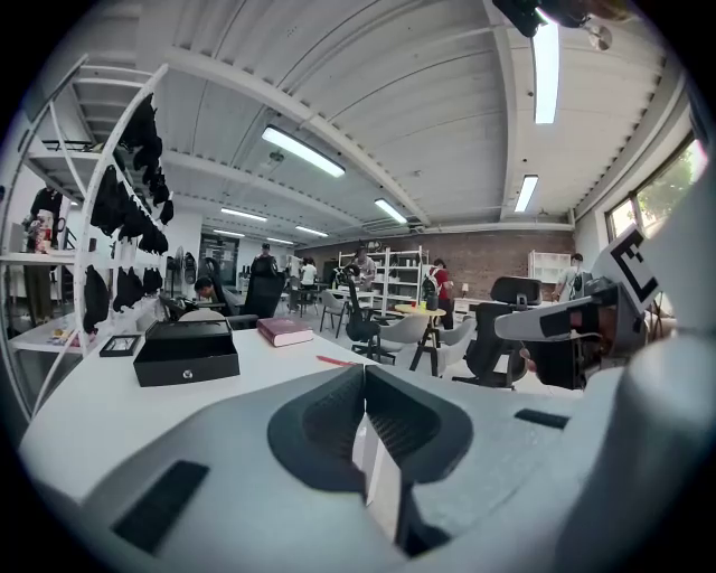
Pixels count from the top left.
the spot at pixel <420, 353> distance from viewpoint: 960 millimeters
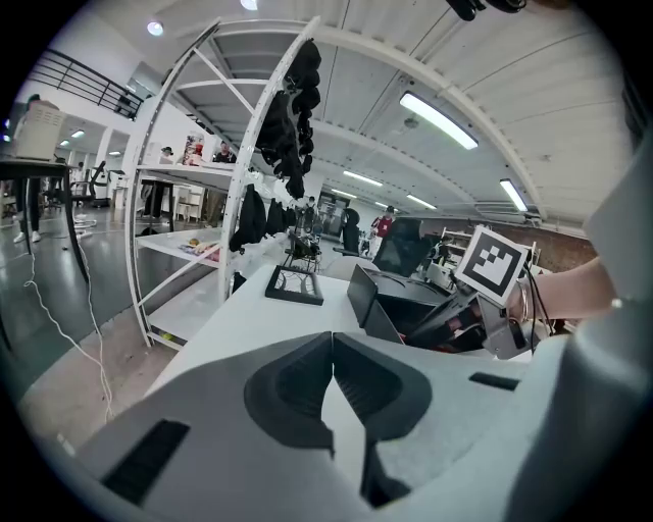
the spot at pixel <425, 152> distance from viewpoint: 2392 millimeters
